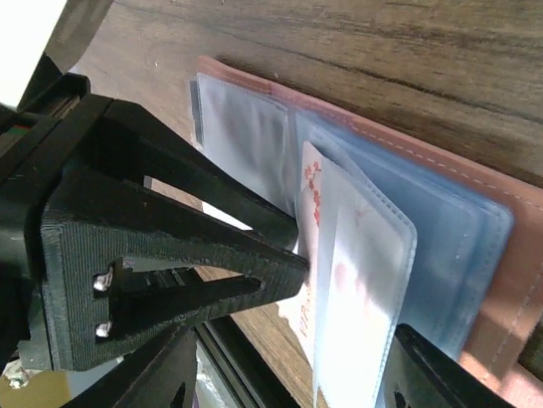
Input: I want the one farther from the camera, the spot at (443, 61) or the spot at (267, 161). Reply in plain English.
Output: The more distant is the spot at (267, 161).
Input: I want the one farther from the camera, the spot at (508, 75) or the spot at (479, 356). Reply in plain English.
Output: The more distant is the spot at (479, 356).
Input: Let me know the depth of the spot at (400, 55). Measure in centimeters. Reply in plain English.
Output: Looks like 9.2 cm.
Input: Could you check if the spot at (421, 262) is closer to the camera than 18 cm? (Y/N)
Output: Y
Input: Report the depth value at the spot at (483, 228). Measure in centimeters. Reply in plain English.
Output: 8.2 cm, roughly.
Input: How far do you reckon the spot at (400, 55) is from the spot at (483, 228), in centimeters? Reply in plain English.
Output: That's roughly 4.5 cm.
